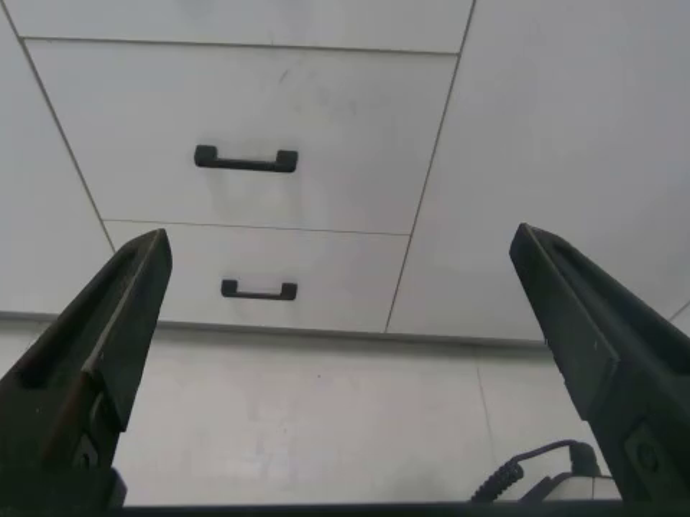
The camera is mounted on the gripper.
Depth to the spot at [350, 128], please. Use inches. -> around 17.5in
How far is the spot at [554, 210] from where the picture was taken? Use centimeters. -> around 52.7cm
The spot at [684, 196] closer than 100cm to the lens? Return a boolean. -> true
